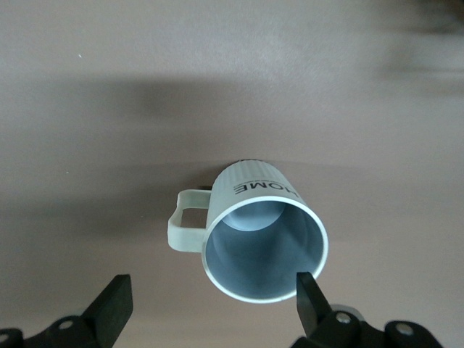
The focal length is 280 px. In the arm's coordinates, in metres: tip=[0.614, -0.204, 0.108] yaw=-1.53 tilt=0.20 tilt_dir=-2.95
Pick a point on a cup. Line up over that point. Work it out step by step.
Cup: at (263, 235)
Going straight down, the gripper lands at: (216, 243)
Error right in the image ≈ 0.043 m
Error up in the image ≈ -0.031 m (measured parallel to the ground, though from here the point appears above the landing spot)
Image right, in the arm's axes = (cos(yaw), sin(yaw)) = (cos(-1.53), sin(-1.53)) = (0.041, -0.999)
Image up, in the arm's axes = (-sin(yaw), cos(yaw)) = (0.999, 0.041)
Move = error right * image right + error up * image up = 0.043 * (0.041, -0.999) + (-0.031) * (0.999, 0.041) = (-0.029, -0.044) m
Target = tip + move = (0.614, -0.204) + (-0.029, -0.044) = (0.585, -0.248) m
Length of the move = sqrt((-0.029)^2 + (-0.044)^2) = 0.053 m
Already lined up (within 0.02 m)? 0.053 >= 0.02, so no
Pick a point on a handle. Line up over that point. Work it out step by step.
Handle: at (183, 238)
Going straight down, the gripper lands at: (216, 243)
Error right in the image ≈ -0.023 m
Error up in the image ≈ 0.007 m
Image right, in the arm's axes = (cos(yaw), sin(yaw)) = (cos(-1.53), sin(-1.53)) = (0.041, -0.999)
Image up, in the arm's axes = (-sin(yaw), cos(yaw)) = (0.999, 0.041)
Move = error right * image right + error up * image up = -0.023 * (0.041, -0.999) + 0.007 * (0.999, 0.041) = (0.006, 0.023) m
Target = tip + move = (0.614, -0.204) + (0.006, 0.023) = (0.620, -0.181) m
Length of the move = sqrt(0.006^2 + 0.023^2) = 0.024 m
Already lined up (within 0.02 m)? 0.024 >= 0.02, so no
